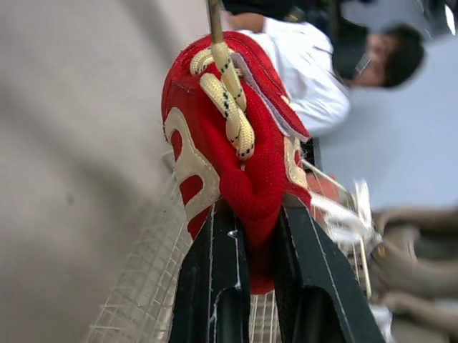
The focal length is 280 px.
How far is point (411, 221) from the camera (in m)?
0.26
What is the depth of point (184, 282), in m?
0.06
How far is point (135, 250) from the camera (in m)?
0.26
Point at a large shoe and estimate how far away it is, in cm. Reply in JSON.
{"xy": [252, 176], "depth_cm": 7.4}
